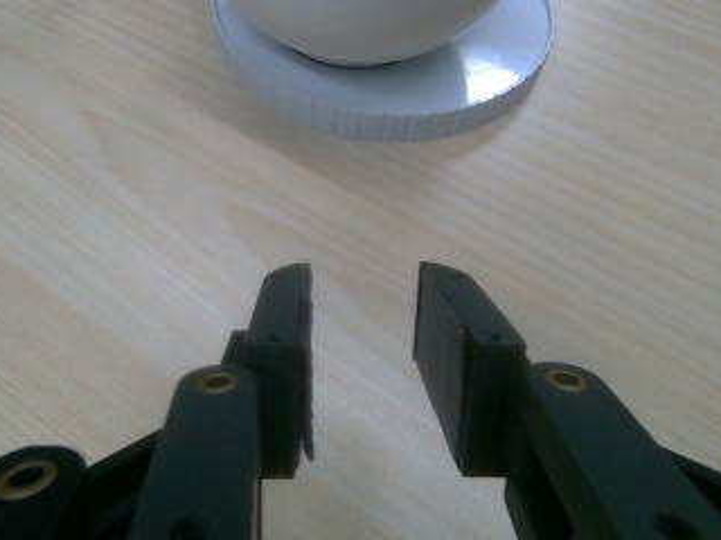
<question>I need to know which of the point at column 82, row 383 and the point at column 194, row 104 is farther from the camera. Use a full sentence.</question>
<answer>Between the point at column 82, row 383 and the point at column 194, row 104, the object deeper in the scene is the point at column 194, row 104.</answer>
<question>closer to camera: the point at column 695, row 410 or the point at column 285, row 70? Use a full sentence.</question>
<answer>Of the point at column 695, row 410 and the point at column 285, row 70, the camera is closer to the point at column 695, row 410.</answer>
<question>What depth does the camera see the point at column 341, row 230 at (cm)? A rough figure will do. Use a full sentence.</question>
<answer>The image puts the point at column 341, row 230 at a depth of 19 centimeters.</answer>
